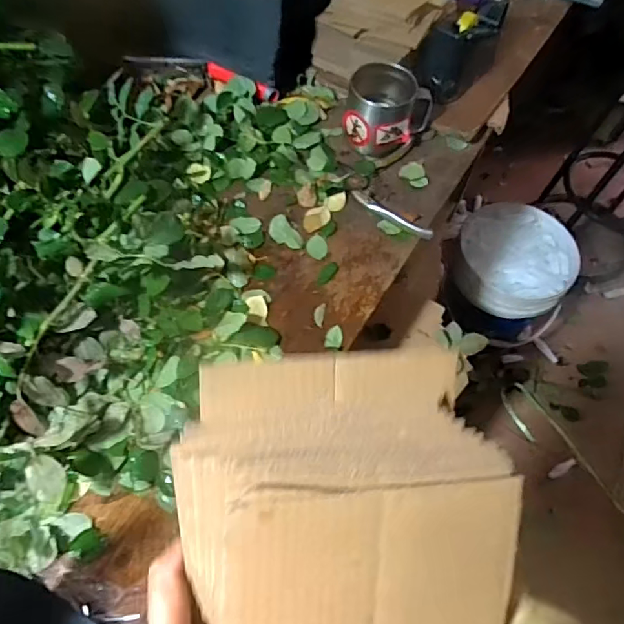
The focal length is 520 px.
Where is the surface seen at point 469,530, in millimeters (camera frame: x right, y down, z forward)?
(85, 118, 278)

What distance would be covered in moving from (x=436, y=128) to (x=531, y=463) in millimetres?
1003

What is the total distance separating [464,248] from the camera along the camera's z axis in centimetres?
127.5

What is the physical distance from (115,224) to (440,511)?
0.488 meters

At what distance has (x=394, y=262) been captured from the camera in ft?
2.334

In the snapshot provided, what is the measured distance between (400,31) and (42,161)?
0.554 m

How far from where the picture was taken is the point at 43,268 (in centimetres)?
56.3

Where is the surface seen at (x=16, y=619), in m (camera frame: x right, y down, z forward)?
(-0.275, 0.286, 0.481)

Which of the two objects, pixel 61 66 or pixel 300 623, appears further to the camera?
pixel 61 66

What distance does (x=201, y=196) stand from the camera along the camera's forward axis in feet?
2.330

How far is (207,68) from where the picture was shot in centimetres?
85.1

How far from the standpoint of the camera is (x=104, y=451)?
0.549m

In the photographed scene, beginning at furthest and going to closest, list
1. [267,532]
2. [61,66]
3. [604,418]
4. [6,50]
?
[604,418] > [61,66] > [6,50] > [267,532]

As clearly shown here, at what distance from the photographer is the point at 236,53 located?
2.683ft

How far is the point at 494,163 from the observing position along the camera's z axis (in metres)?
1.847

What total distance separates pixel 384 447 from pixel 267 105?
69.0 cm

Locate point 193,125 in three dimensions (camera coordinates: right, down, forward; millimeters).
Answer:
(-174, -274, 760)

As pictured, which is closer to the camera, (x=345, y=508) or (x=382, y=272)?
(x=345, y=508)

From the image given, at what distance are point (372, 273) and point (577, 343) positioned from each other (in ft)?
3.730

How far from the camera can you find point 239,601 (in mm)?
247

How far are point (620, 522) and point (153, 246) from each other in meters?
1.402

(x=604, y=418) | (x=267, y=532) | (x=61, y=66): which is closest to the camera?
(x=267, y=532)

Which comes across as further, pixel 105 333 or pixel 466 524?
pixel 105 333
